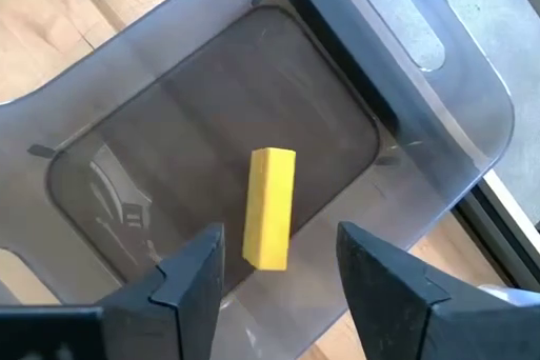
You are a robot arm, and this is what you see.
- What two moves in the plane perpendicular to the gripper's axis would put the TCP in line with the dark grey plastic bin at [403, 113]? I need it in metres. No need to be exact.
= right: 0.08, then up: 0.02
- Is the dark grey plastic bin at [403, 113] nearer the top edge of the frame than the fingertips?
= Yes
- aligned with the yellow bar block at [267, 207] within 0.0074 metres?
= No
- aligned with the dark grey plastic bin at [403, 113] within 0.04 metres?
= No
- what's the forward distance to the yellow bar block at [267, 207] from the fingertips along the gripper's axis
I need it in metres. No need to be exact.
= 0.06
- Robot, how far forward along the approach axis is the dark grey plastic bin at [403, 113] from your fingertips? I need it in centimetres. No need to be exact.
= 10
